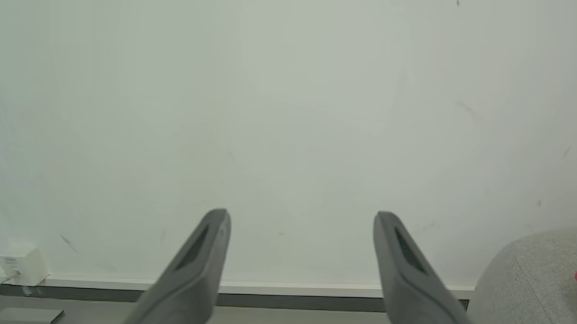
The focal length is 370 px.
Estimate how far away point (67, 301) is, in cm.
95.5
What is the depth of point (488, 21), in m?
0.542
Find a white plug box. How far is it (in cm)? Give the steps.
Position in the image: (22, 263)
Edges: (5, 273), (42, 261)
Span in pixels = sqrt((42 - 5)^2 + (273 - 261)^2) = 39 px
Real span ≈ 9.7 cm
Distance from the camera = focal length * real span / span in pixels = 370 * 9.7 / 39 = 92.0 cm
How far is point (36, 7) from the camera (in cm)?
66.0
